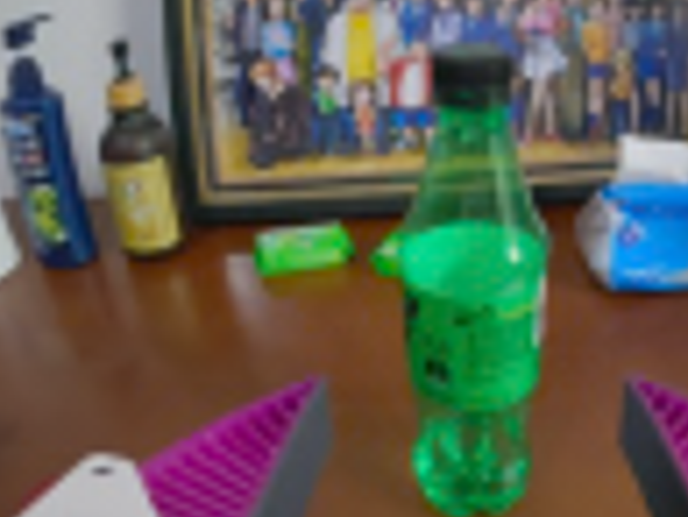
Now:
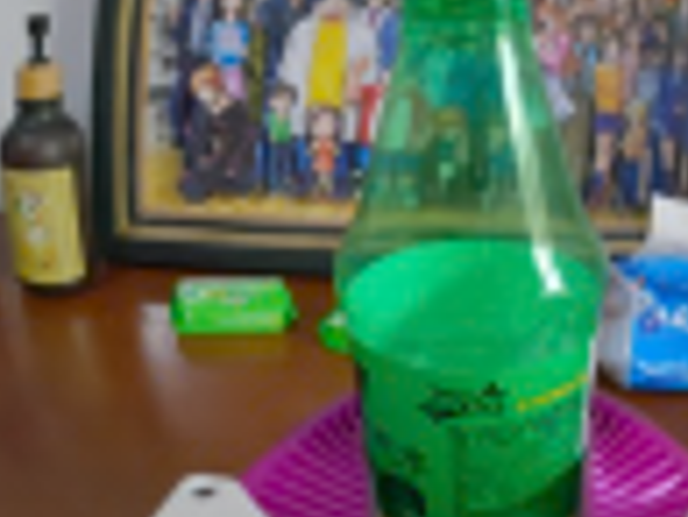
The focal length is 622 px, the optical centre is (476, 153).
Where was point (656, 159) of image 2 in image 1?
[643, 97]
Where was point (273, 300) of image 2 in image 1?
[334, 240]
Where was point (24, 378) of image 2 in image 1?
[144, 326]
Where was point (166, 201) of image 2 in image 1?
[240, 171]
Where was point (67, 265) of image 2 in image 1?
[166, 233]
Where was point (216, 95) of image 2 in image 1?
[272, 82]
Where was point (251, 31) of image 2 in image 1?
[295, 28]
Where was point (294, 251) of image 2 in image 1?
[348, 199]
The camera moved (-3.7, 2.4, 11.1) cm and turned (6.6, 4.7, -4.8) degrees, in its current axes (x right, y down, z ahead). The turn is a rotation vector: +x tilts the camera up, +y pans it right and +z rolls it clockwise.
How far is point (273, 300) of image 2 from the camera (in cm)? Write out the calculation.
Match in image 1: (334, 240)
Lens distortion: too large to triangulate
Depth by eye: about 40.8 cm
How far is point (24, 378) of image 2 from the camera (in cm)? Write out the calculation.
Match in image 1: (144, 326)
Lens distortion: too large to triangulate
Depth by eye: about 28.7 cm
